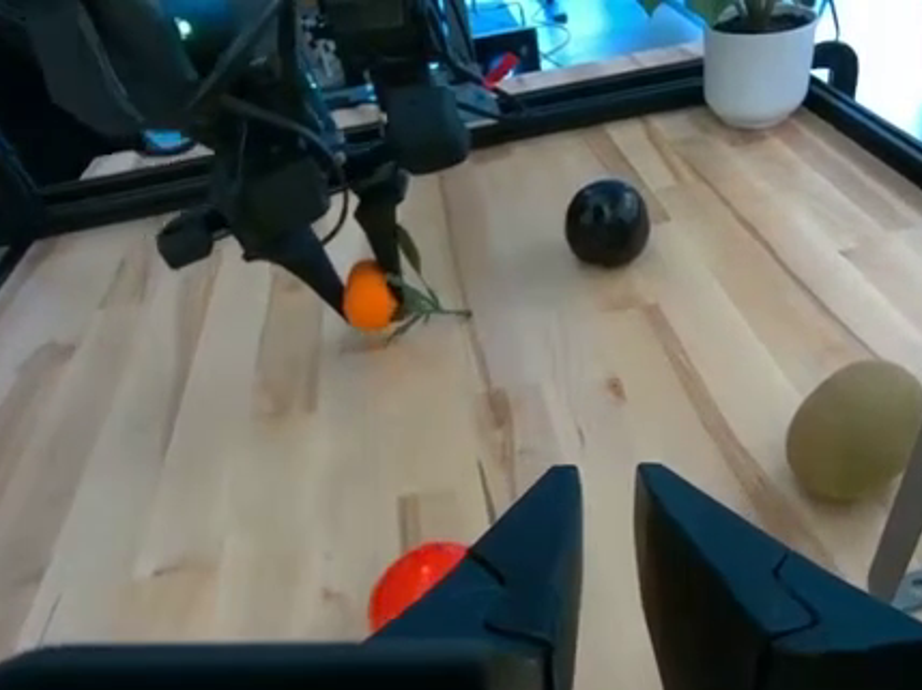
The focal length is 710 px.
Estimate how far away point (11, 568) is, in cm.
34.8
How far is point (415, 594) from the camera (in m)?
0.263
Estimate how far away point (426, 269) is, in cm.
51.3
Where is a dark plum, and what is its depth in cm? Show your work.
Position in the image: (604, 222)
Opposite edges: (608, 179), (608, 267)
Size in the image = 267 - 179 = 88 px
True size ≈ 5.8 cm
Distance = focal length * true size / size in the image = 710 * 5.8 / 88 = 46.8 cm
